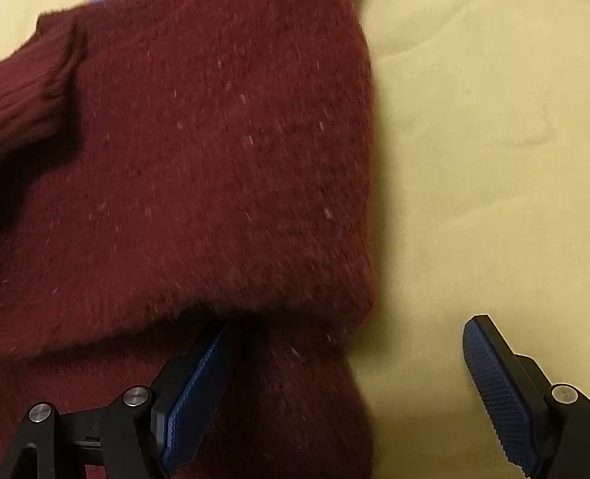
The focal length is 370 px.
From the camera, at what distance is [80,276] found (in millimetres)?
133

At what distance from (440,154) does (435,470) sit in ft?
0.386

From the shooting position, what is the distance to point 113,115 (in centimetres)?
14.5

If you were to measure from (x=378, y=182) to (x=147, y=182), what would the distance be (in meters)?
0.086

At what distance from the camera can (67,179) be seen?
5.83 inches

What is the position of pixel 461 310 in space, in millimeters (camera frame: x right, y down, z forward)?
(56, 25, 115)

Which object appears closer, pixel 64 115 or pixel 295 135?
pixel 295 135

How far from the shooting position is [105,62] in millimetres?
153

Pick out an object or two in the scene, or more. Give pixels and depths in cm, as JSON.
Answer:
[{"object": "yellow sheet", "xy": [571, 148], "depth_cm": 11.4}]

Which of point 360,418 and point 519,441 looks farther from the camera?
point 360,418

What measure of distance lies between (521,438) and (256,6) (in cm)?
16.4

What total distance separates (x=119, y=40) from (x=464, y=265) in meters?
0.196

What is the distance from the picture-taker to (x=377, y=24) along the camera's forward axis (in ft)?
0.466

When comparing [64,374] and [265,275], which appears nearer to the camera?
[265,275]

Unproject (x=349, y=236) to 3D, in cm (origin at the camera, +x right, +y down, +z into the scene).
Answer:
(1.5, -0.1, 10.3)

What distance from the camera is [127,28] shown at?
0.160 meters

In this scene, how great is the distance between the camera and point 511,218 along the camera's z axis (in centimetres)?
11.6

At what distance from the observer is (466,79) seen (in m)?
0.129
